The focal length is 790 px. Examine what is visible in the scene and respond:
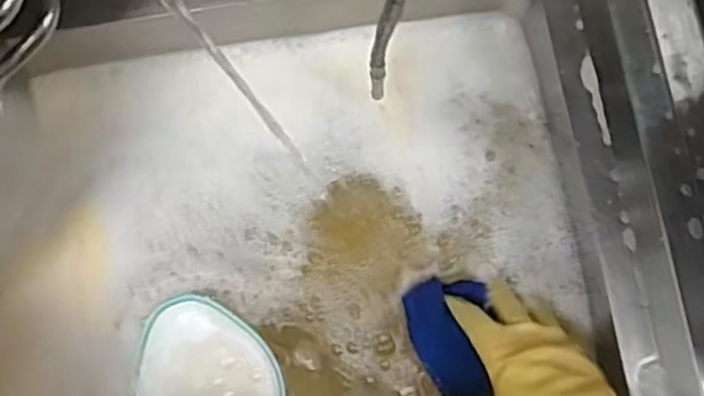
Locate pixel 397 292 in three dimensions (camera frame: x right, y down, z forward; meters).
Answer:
(0.039, 0.079, 0.653)

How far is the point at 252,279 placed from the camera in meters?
0.68

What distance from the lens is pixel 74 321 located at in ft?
2.23

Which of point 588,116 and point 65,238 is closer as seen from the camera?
point 588,116

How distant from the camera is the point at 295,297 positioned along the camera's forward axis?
0.67 metres

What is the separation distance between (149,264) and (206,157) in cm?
10.2

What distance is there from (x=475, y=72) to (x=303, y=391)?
12.27 inches

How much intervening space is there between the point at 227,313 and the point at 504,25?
350mm

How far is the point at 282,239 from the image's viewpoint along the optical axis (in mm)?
677

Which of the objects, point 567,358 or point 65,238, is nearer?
point 567,358

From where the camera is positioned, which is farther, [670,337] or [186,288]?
[186,288]

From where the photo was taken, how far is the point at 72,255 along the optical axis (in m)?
0.69

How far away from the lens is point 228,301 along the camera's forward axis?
675 mm

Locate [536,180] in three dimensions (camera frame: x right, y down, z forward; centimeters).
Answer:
(15.9, -1.5, 66.0)

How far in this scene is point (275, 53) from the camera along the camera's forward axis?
701mm

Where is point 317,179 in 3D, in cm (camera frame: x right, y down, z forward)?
(-2.8, -1.6, 68.5)

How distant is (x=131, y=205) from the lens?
695 millimetres

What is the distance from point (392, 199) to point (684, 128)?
245 millimetres

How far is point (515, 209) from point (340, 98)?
7.10 inches

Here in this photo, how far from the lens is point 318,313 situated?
0.67 metres

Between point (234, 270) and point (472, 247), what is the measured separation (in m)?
0.20
